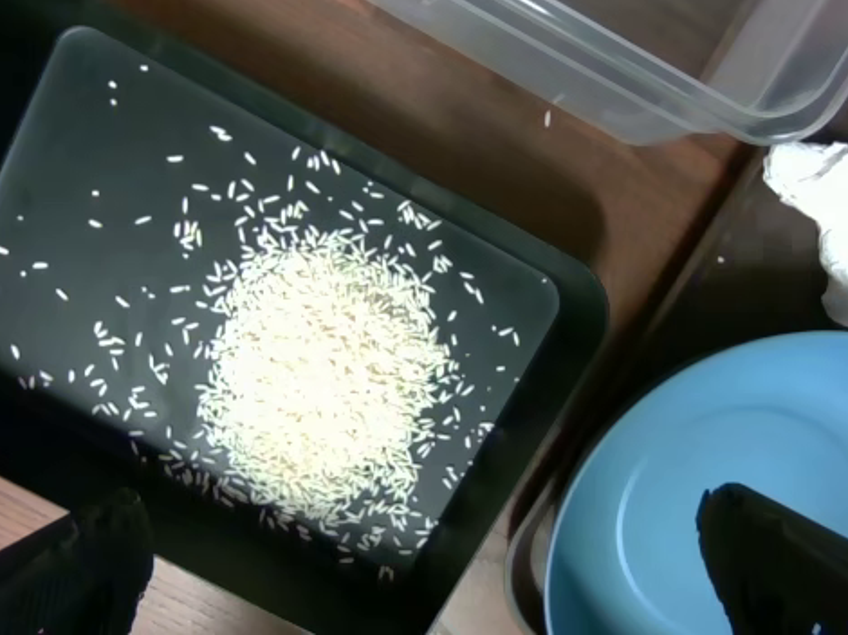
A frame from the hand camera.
Query: Quick sanity check: is the blue bowl at (836, 419) closer than 0.6 meters to the end effector tips?
[A] No
[B] Yes
Result: B
